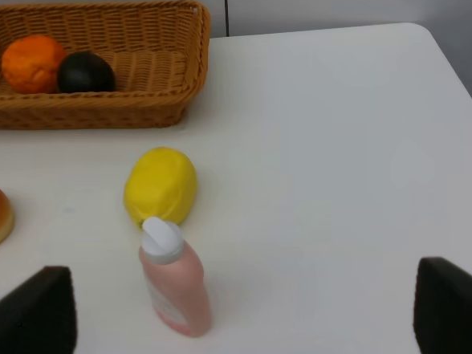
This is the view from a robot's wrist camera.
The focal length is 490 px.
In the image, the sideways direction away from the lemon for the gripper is right.
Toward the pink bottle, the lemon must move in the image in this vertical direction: down.
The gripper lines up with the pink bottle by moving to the left.
